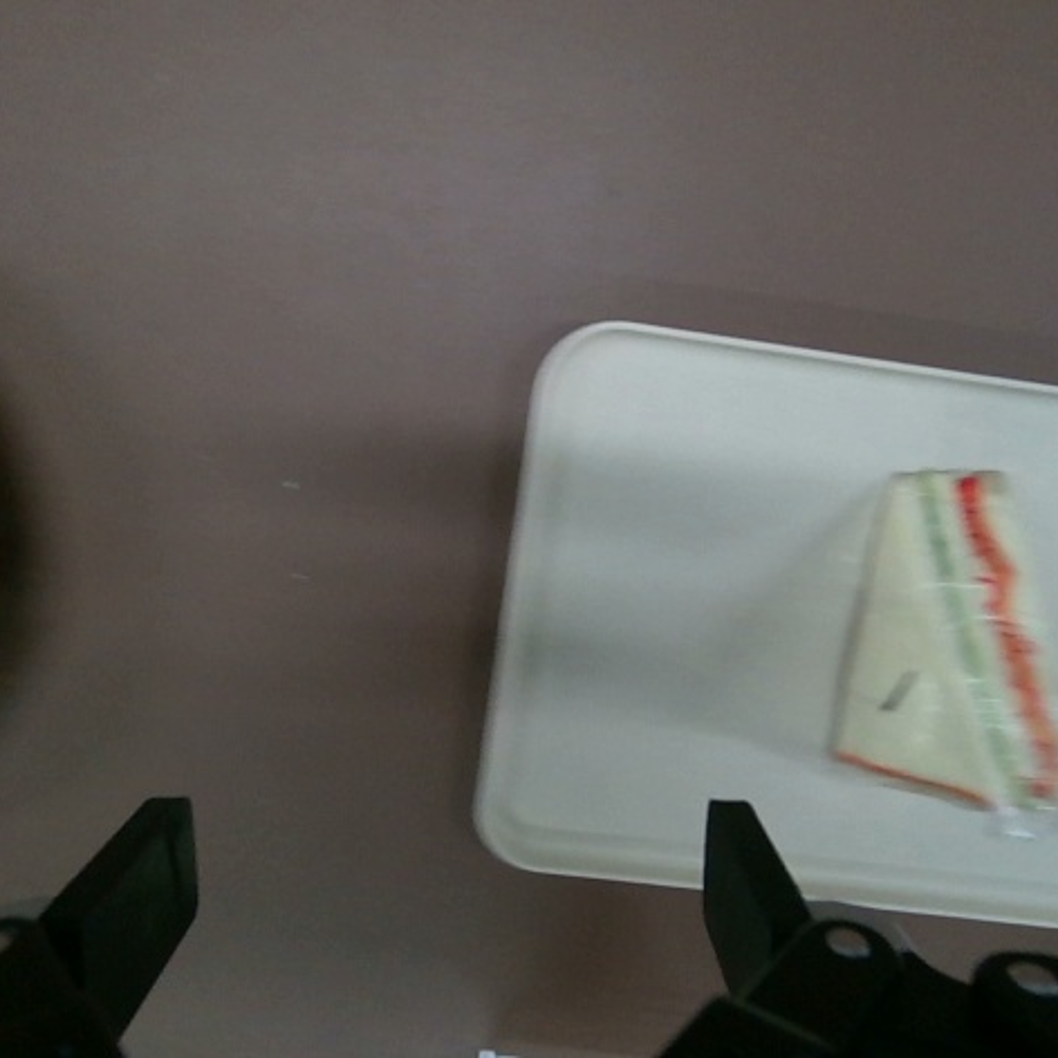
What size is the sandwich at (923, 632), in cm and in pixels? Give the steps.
Physical size ≈ 13.6 cm
Edge pixels: (888, 485), (964, 799)
Size in pixels = sqrt((964 - 888)^2 + (799 - 485)^2) = 323 px
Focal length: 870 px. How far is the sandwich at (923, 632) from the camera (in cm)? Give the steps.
Depth = focal length * physical size / size in pixels = 870 * 13.6 / 323 = 36.6 cm
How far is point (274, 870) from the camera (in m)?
0.440
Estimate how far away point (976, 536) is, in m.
0.367
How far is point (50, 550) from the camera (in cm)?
39.5
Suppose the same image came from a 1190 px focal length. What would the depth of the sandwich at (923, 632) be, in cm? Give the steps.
Depth = focal length * physical size / size in pixels = 1190 * 13.6 / 323 = 50.1 cm
